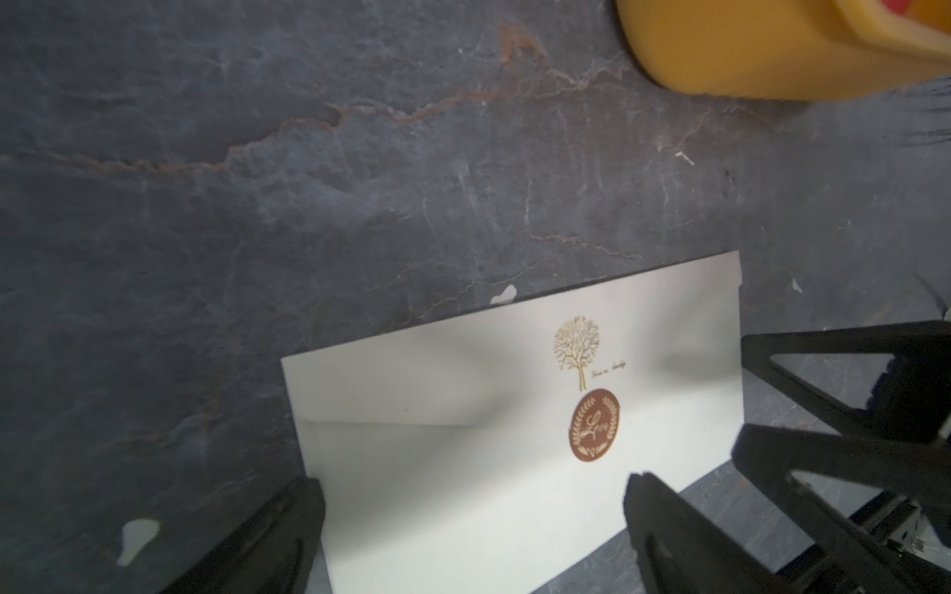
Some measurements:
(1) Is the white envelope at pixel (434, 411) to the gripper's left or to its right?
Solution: Left, judging by the image.
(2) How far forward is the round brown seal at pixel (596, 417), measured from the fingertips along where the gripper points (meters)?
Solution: That'd be 0.041 meters.
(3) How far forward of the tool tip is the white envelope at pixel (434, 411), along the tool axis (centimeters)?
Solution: Around 1.9 centimeters forward.
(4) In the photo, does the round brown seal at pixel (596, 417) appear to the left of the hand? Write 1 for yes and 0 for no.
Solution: 0
